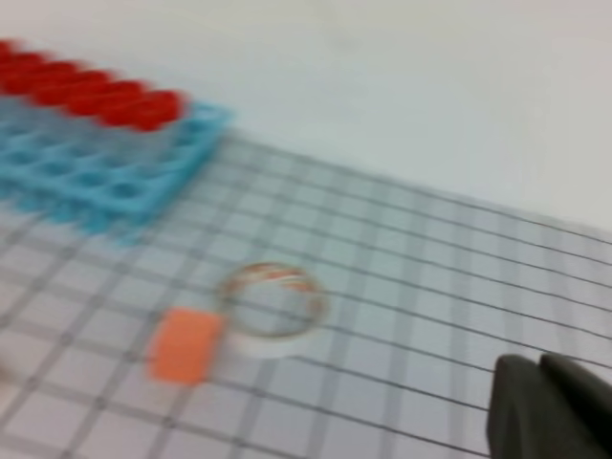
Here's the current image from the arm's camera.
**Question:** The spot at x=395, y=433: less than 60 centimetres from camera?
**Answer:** Yes

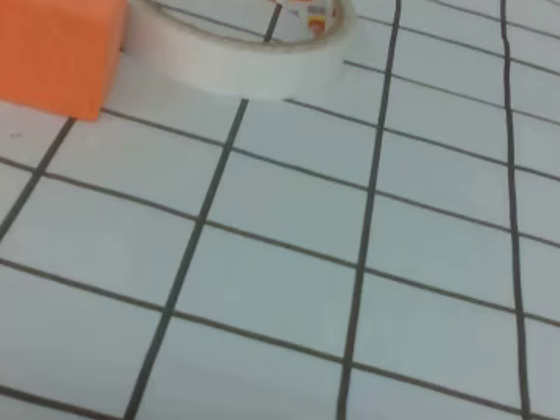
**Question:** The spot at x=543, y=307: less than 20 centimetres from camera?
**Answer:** No

